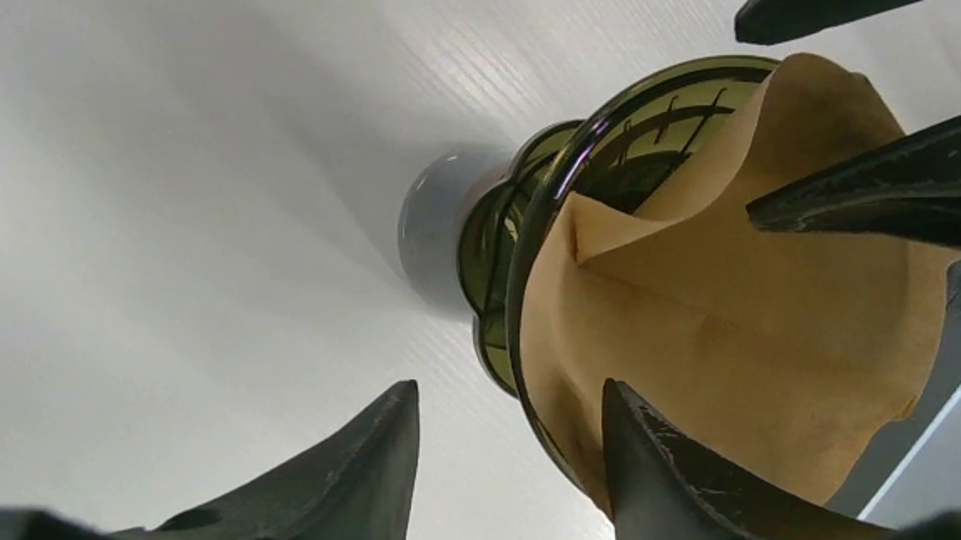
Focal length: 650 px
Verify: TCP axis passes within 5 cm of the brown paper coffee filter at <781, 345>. Nope.
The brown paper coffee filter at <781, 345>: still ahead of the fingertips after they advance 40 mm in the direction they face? Nope.
